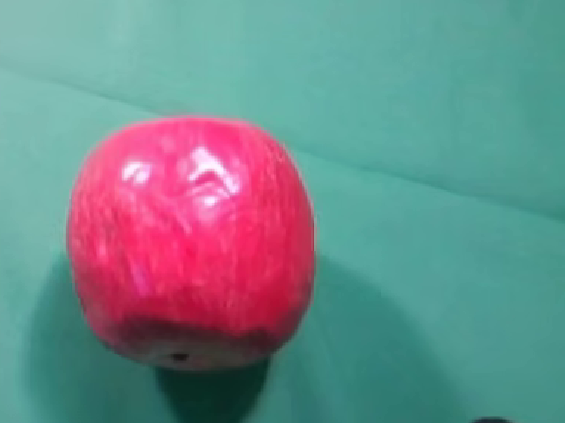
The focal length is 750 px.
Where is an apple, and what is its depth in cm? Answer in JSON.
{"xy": [191, 236], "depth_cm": 19.7}
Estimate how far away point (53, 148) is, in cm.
28.4
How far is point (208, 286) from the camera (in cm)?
19.8
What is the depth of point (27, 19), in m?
0.297
